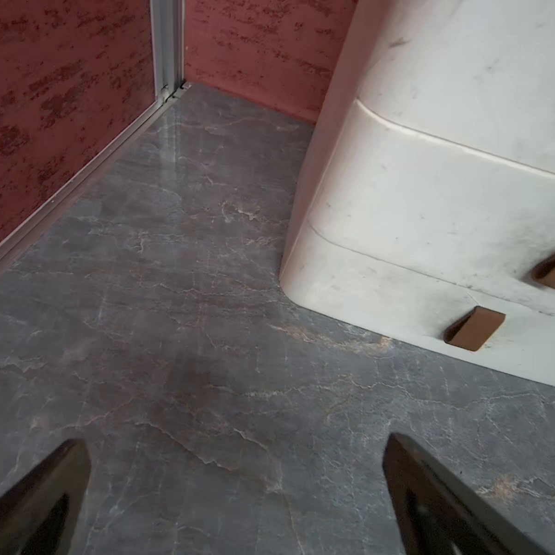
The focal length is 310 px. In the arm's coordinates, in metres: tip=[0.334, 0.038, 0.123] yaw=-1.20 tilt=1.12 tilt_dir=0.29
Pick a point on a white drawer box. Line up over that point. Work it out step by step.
White drawer box: pixel (469, 168)
Going straight down, the gripper lands at: (206, 487)
Offset right in the image: about 0.105 m
Offset up in the image: about 0.107 m
Image right, in the arm's axes = (cos(yaw), sin(yaw)) = (cos(-1.20), sin(-1.20)) = (0.362, -0.932)
Image up, in the arm's axes = (-sin(yaw), cos(yaw)) = (0.932, 0.362)
Move = offset right * image right + offset up * image up = 0.105 * (0.362, -0.932) + 0.107 * (0.932, 0.362) = (0.138, -0.059) m
New position = tip + move = (0.334, 0.038) + (0.138, -0.059) = (0.472, -0.021) m
Distance to move = sqrt(0.138^2 + (-0.059)^2) = 0.150 m
Lined up before the move (within 0.02 m)? 0.150 >= 0.02, so no
